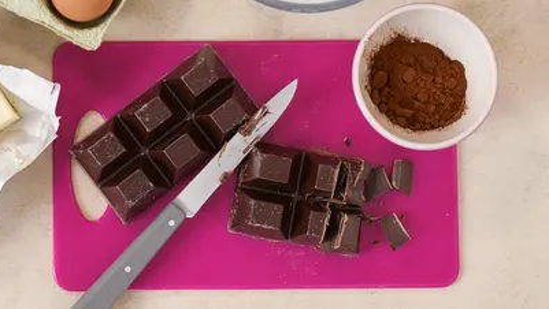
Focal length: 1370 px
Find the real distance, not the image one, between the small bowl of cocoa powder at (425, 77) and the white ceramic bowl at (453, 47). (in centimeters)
3.1 centimeters
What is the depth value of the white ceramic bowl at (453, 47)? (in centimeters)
92.3 centimeters
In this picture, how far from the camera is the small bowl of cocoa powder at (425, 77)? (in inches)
36.0 inches
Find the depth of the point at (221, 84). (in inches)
36.3 inches
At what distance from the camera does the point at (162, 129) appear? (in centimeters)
92.3 centimeters
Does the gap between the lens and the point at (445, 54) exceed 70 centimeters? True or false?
true
